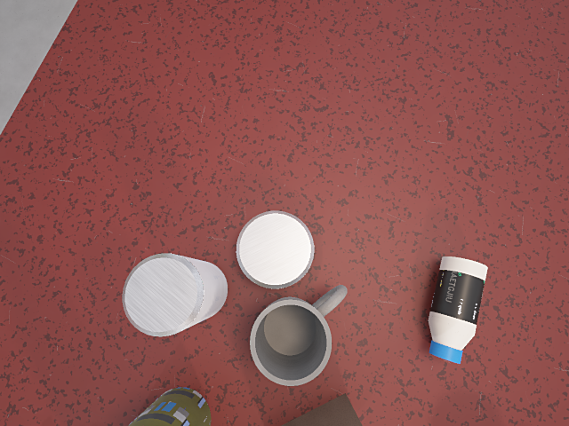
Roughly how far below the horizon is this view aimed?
approx. 79°
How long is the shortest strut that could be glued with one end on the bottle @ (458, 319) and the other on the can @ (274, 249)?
approx. 13.7 centimetres
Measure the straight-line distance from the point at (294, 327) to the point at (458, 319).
approx. 16.9 centimetres
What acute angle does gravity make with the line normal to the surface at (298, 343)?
approx. 0°
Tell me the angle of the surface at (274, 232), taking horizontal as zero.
approx. 0°
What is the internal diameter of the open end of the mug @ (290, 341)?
approx. 6.2 centimetres
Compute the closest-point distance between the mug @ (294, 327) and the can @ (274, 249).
approx. 1.0 centimetres
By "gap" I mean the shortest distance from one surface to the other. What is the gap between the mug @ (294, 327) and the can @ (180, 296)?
approx. 4.3 centimetres
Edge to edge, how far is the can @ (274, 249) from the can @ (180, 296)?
approx. 2.3 centimetres
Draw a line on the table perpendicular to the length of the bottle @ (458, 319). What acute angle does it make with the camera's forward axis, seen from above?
approx. 73°
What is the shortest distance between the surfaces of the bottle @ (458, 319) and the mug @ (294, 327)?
approx. 10.0 centimetres
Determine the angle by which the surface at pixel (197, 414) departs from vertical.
approx. 0°
